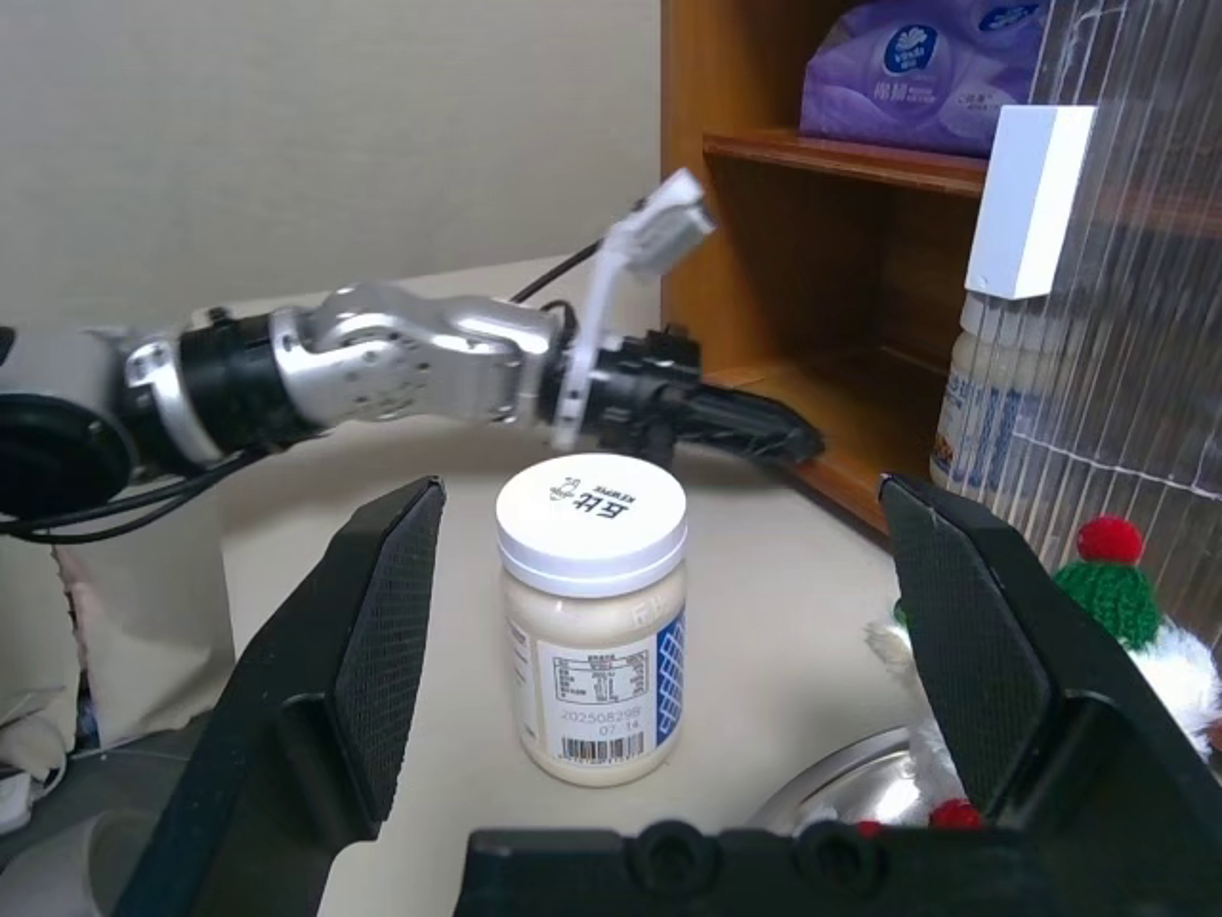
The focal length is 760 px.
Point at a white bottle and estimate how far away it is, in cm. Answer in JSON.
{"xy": [592, 526], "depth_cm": 20.4}
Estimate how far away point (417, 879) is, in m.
0.208
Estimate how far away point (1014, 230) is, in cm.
21.5
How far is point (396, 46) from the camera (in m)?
0.836
